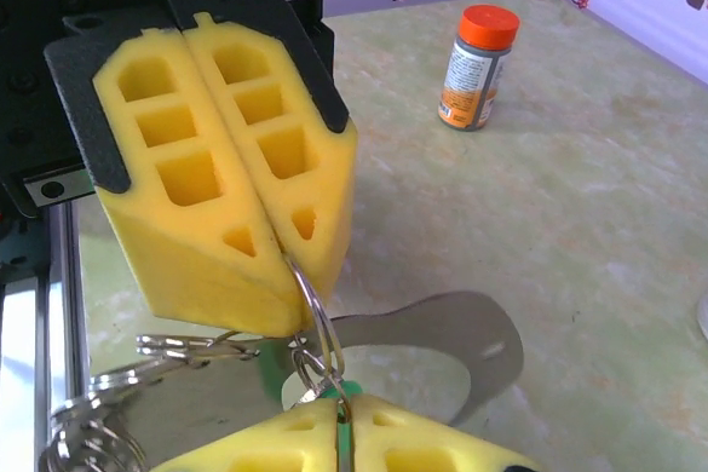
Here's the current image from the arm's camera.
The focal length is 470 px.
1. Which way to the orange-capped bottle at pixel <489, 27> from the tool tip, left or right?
right
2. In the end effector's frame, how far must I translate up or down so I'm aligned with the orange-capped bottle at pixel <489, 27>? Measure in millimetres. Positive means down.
-65
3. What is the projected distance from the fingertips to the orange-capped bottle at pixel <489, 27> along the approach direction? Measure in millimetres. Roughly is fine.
375
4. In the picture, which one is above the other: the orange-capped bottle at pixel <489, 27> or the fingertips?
the orange-capped bottle at pixel <489, 27>
